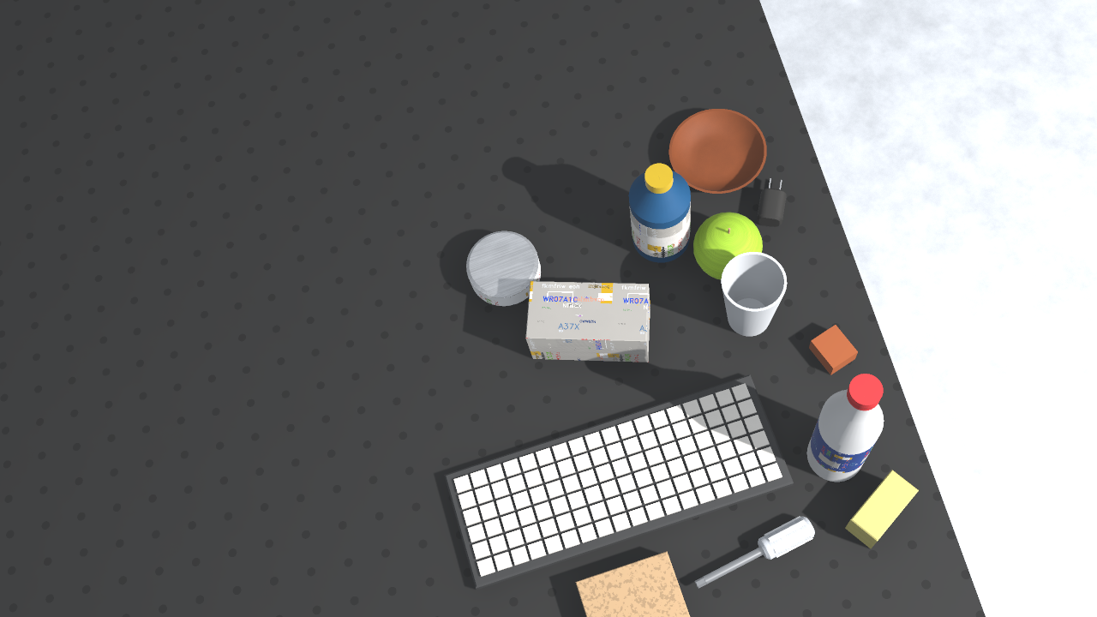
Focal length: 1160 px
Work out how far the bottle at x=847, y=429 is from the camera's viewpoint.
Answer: 3.6 feet.
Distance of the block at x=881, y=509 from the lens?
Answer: 3.9 feet.
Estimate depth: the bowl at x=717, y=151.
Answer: 4.6 feet.
